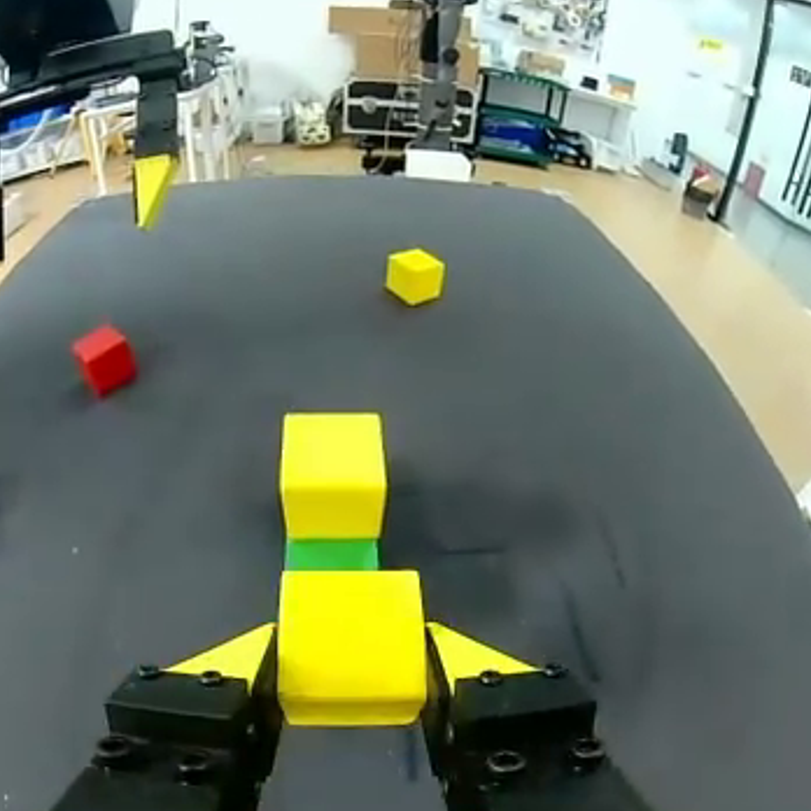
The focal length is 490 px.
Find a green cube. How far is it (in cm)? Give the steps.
Location: (332, 555)
Edge pixels: (287, 554), (376, 554)
Span in pixels = 376 - 287 = 89 px
True span ~ 2.9 cm
Depth = focal length * true span / span in pixels = 490 * 2.9 / 89 = 16.0 cm
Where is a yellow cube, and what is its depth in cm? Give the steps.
Location: (332, 450)
Edge pixels: (333, 413), (333, 539)
Span in pixels = 539 - 413 = 126 px
True span ~ 4.0 cm
Depth = focal length * true span / span in pixels = 490 * 4.0 / 126 = 15.6 cm
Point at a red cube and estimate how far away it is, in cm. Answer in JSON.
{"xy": [103, 353], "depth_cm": 26.9}
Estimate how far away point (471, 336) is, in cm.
33.8
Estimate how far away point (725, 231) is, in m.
2.955
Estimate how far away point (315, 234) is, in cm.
43.6
